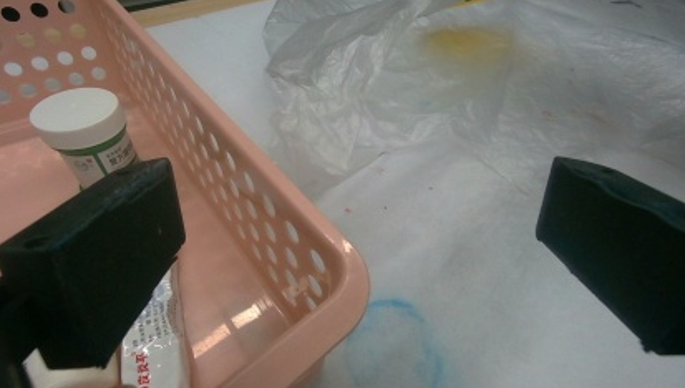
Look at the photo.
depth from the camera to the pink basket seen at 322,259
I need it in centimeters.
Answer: The depth is 11.7 centimeters.
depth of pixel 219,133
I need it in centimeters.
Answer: The depth is 14.5 centimeters.
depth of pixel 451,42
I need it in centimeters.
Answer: The depth is 38.3 centimeters.
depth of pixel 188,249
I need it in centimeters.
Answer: The depth is 19.6 centimeters.
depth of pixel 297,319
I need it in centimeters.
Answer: The depth is 16.6 centimeters.
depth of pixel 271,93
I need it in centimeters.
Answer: The depth is 30.3 centimeters.
